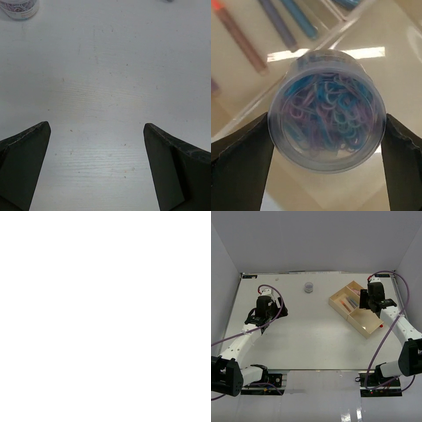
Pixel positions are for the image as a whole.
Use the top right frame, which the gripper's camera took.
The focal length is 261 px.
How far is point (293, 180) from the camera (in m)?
0.287
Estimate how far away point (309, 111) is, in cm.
13.4
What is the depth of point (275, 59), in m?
0.279
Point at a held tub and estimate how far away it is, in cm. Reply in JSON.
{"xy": [326, 107], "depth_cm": 13.4}
